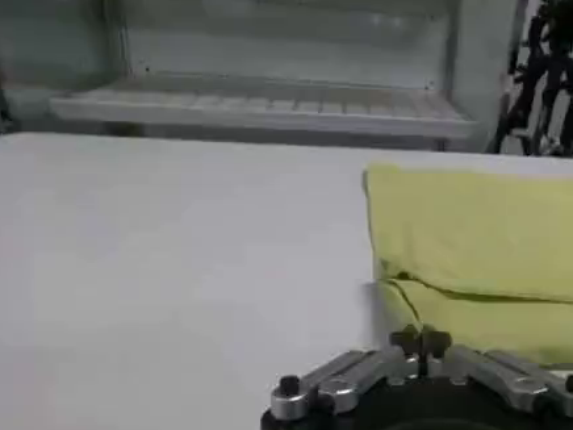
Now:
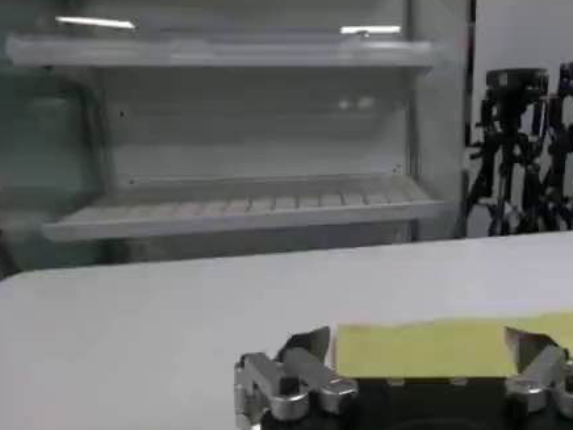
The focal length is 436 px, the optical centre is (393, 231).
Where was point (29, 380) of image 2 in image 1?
[14, 234]
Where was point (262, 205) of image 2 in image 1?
[283, 106]
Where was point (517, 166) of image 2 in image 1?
[562, 93]
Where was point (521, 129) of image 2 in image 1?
[571, 53]
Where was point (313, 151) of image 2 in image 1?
[342, 57]
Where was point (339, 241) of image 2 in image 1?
hidden
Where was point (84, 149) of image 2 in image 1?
[98, 25]
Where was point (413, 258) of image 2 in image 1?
[445, 166]
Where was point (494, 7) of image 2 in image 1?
out of view
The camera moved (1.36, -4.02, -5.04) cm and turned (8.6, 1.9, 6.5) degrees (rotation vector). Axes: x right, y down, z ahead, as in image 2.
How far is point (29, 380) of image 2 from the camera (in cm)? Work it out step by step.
In image 1: (14, 234)
Lens distortion: small
Without the rotation = (14, 234) rotated by (-8.6, -1.9, -6.5) degrees = (-14, 347)
Parallax in x = -14 - 29 = -43 px
Pixels from centre = -14 - 393 = -407 px
Depth = (focal length * move right - pixels from centre * move ahead) / parallax = (436 * 1.36 - (-407) * (-5.04)) / (-43) = (592.96 - 2051.28) / (-43) = -1458.32 / (-43) = 33.9 cm
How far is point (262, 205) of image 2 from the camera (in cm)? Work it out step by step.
In image 1: (283, 106)
Lens distortion: small
Without the rotation = (283, 106) rotated by (-8.6, -1.9, -6.5) degrees = (261, 187)
Parallax in y = 187 - 205 = -18 px
Pixels from centre = 187 - 231 = -44 px
Depth = (focal length * move down - pixels from centre * move ahead) / parallax = (436 * (-4.02) - (-44) * (-5.04)) / (-18) = (-1752.72 - 221.76) / (-18) = -1974.48 / (-18) = 109.7 cm
